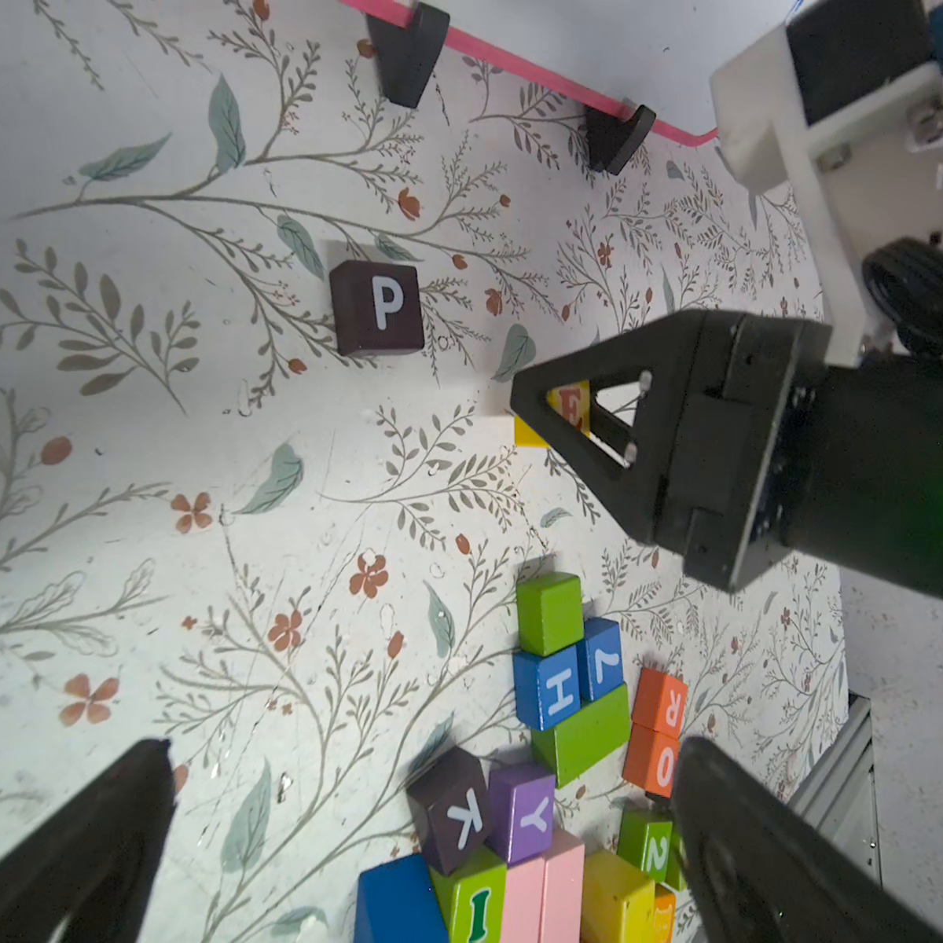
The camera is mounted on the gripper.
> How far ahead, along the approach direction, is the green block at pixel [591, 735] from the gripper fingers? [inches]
4.5
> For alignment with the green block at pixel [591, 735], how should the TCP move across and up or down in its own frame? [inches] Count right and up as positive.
+2.8, -5.6
